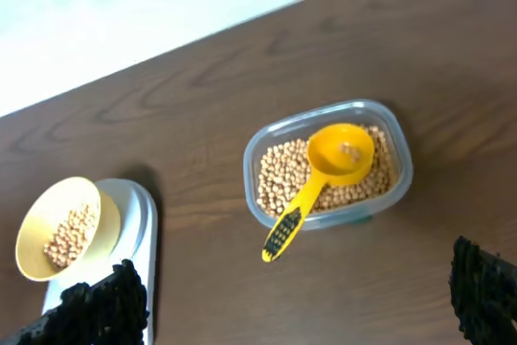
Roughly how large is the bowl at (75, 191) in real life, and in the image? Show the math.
Real size ~ 12.2 cm
Opposite edges: (16, 250), (116, 207)
Size in pixels = sqrt((116 - 16)**2 + (250 - 207)**2) = 109 px
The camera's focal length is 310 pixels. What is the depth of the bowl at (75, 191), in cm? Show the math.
Depth = focal length * real size / size in pixels = 310 * 12.2 / 109 = 34.7 cm
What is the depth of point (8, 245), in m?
0.482
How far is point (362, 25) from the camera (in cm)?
46.8
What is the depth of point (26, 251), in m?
0.359
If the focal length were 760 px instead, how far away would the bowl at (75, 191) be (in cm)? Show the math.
Depth = focal length * real size / size in pixels = 760 * 12.2 / 109 = 85.1 cm
